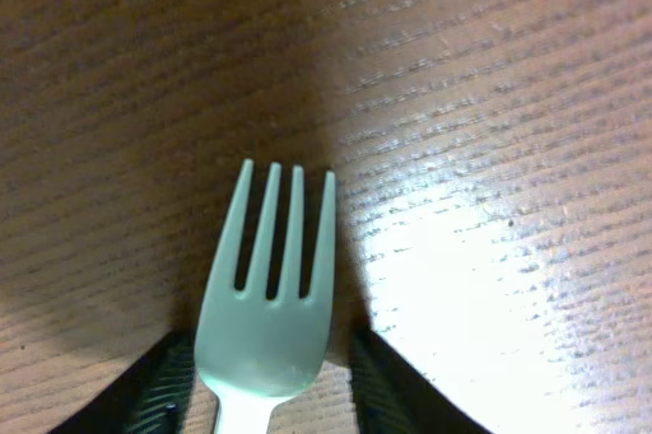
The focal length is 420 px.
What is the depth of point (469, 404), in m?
0.102
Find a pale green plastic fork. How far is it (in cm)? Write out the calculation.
Position in the image: (261, 337)
Opposite edges: (206, 292), (330, 310)
Span in pixels = √((330 - 206)² + (310 - 292)²) = 125 px
Physical span ≈ 2.4 cm
Distance from the camera = focal length × physical span / span in pixels = 420 × 2.4 / 125 = 8.1 cm
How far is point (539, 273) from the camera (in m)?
0.087
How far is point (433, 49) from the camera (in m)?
0.070
